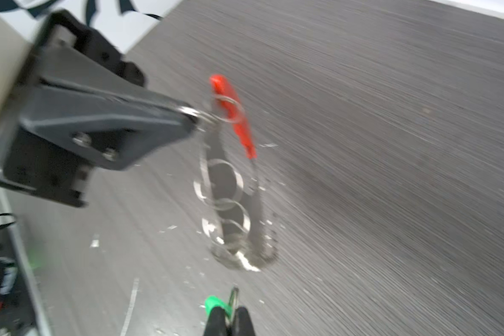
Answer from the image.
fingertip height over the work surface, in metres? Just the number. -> 0.243
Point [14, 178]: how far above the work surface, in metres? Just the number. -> 0.257
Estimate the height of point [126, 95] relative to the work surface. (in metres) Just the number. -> 0.260
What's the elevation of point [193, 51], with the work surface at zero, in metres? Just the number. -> 0.000
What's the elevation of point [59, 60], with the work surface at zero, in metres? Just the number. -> 0.275
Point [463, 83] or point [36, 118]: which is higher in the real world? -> point [36, 118]
